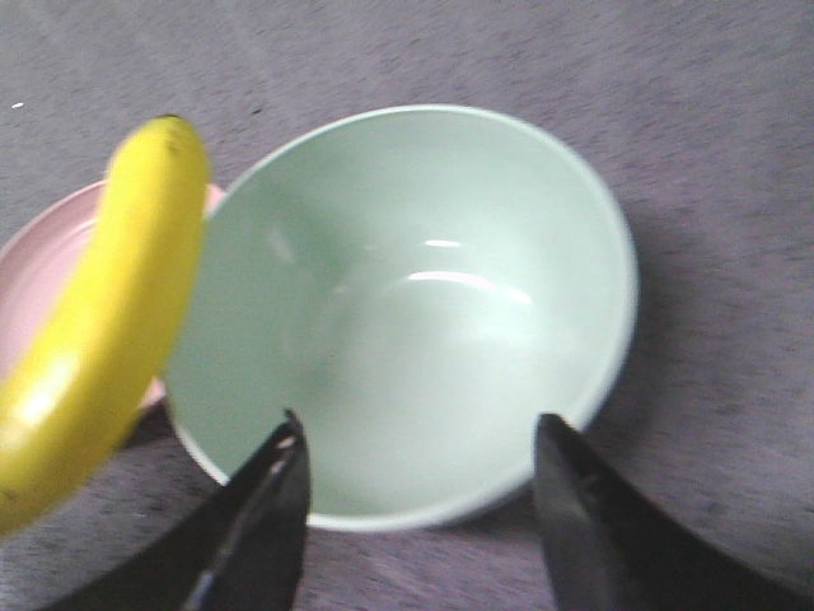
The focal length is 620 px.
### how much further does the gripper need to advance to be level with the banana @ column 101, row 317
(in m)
approx. 0.089 metres

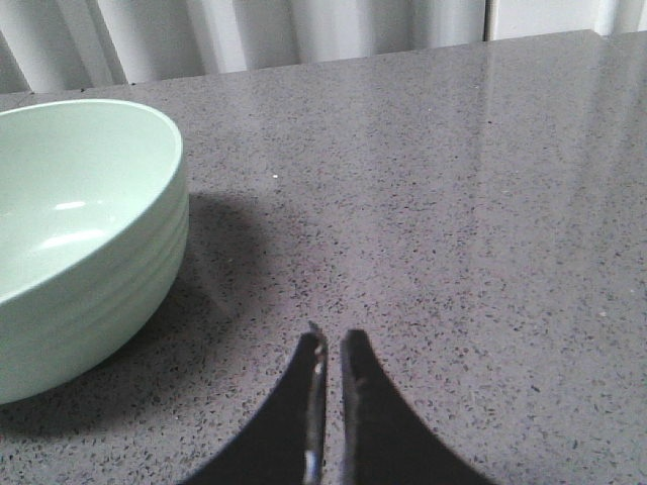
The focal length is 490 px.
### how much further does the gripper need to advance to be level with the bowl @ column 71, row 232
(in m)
approx. 0.219 metres

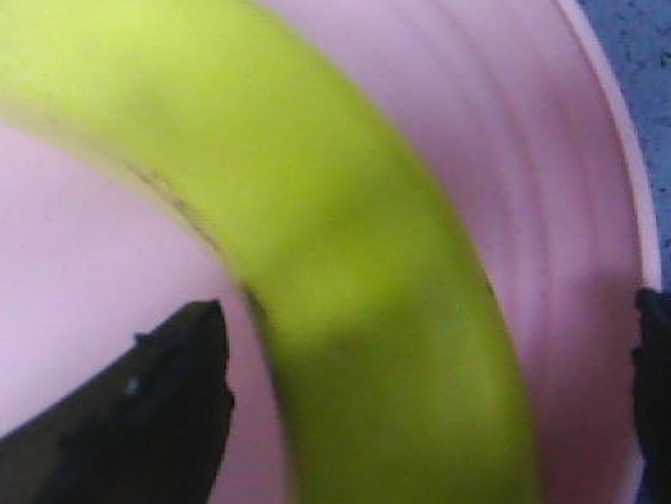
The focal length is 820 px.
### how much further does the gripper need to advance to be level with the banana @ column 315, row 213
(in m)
approx. 0.010 metres

